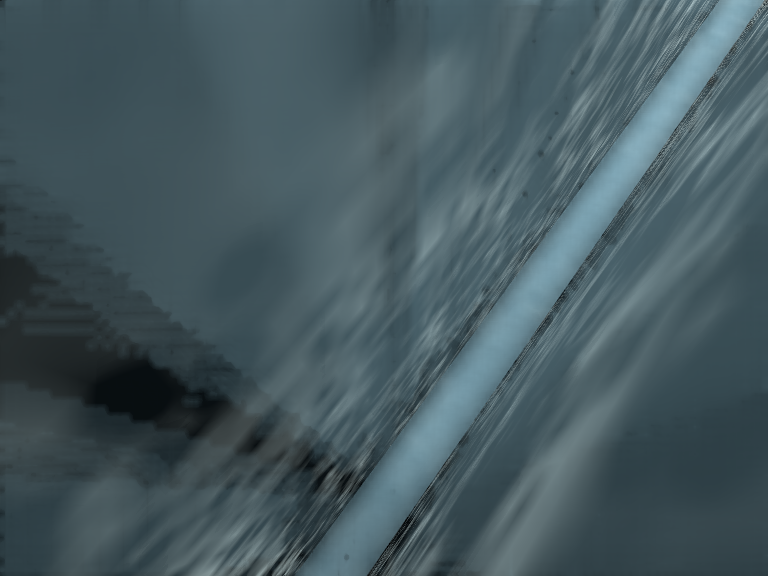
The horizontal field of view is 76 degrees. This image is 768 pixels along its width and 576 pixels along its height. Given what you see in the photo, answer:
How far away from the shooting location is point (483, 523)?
13.7 cm

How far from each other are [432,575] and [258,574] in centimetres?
30.9

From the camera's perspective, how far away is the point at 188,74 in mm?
71

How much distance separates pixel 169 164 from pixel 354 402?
0.846ft

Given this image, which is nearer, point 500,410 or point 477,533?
point 477,533

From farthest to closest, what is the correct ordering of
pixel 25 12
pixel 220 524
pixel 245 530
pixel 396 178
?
pixel 245 530
pixel 220 524
pixel 396 178
pixel 25 12

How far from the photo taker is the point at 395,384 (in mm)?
422

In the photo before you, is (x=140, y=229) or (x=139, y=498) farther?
(x=139, y=498)

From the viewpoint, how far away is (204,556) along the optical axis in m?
0.233

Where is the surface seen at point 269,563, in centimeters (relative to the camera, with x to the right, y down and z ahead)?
(-9.8, 23.6, 42.2)

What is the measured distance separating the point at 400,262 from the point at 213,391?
10.5 cm

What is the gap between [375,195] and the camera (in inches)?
5.99

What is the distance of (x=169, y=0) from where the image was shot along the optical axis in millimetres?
62

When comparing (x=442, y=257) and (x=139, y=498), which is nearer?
(x=139, y=498)

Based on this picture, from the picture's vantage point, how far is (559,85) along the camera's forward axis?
27.4 centimetres

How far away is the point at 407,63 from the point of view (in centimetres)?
12.1

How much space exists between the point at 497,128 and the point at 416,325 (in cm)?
15.7

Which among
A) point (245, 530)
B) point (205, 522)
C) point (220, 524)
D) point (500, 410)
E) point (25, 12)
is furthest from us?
point (500, 410)

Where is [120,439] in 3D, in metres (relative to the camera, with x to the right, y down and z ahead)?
(-0.060, 0.035, 0.113)

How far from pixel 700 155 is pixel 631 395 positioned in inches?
7.97

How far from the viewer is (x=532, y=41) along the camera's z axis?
0.191m

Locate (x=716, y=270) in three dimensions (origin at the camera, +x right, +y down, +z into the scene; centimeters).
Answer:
(6.0, -0.3, 8.8)

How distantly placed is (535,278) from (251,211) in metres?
0.818
